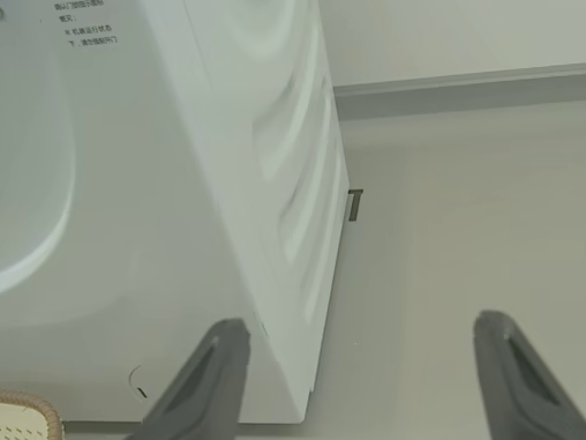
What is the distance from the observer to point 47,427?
0.52 metres

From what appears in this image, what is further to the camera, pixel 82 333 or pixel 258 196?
pixel 82 333

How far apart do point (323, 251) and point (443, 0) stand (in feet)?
1.54

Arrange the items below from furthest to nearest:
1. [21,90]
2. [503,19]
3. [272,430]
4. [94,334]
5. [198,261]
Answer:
[503,19], [272,430], [94,334], [198,261], [21,90]

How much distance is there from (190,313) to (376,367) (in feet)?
0.83

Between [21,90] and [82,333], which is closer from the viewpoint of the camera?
[21,90]

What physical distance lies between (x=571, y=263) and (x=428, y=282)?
182mm

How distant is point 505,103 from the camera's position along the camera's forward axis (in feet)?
3.30

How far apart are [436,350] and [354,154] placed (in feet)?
1.43

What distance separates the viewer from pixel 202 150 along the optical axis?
37.7cm

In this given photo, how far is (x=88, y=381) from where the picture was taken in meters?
0.58

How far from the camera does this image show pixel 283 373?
0.52 meters

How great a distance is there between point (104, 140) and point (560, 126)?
0.79 meters

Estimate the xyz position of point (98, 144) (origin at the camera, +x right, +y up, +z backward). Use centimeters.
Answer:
(-12.1, 4.6, -38.3)

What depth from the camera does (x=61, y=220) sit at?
438mm

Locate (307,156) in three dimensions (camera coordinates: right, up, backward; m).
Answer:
(0.016, 0.066, -0.629)

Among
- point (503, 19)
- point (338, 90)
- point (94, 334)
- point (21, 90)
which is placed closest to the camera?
point (21, 90)

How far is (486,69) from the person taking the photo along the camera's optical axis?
95.0 centimetres

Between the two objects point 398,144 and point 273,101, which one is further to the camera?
point 398,144

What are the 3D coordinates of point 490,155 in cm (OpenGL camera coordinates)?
(31.7, 10.2, -90.0)

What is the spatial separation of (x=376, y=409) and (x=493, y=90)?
698 mm

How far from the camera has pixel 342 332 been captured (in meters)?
0.69

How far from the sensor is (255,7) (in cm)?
49.0
